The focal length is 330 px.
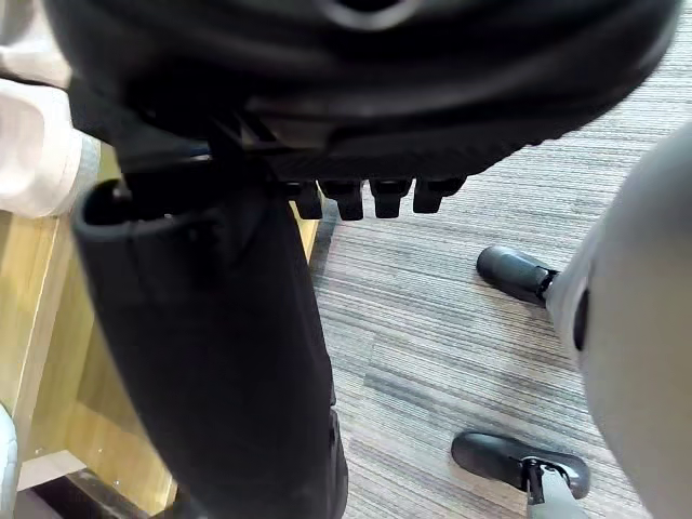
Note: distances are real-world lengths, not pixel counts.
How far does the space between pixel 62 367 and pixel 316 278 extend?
43.3cm

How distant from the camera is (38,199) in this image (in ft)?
0.663

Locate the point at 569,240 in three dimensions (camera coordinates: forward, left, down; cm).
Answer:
(52.2, -34.8, -4.3)

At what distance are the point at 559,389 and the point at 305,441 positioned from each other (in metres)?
0.573

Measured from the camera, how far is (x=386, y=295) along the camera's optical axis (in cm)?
62.5

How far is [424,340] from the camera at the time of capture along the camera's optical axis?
23.20 inches

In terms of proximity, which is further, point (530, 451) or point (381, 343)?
point (381, 343)

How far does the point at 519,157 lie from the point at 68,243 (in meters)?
0.625

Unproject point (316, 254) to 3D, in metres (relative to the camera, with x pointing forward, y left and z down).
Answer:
(0.694, 0.079, -0.026)

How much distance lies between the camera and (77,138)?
0.652 ft

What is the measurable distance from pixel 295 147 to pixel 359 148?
1.0 centimetres

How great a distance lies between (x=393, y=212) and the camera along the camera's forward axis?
136mm

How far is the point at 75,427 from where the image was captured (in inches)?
19.55

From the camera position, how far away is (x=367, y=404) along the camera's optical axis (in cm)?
61.4

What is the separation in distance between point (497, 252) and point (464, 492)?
401 millimetres

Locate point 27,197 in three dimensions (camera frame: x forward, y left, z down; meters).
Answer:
(0.203, 0.209, -0.045)

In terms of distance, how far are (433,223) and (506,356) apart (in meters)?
0.262

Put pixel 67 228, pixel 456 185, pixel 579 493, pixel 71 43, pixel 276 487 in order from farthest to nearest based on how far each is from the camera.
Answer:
pixel 579 493 > pixel 67 228 > pixel 456 185 > pixel 276 487 > pixel 71 43

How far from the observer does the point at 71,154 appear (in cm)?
19.8

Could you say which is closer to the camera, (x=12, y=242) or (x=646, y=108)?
(x=12, y=242)

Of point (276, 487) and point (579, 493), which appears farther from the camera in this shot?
point (579, 493)

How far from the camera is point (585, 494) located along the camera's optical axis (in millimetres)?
470

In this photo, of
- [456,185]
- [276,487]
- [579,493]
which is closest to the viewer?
[276,487]
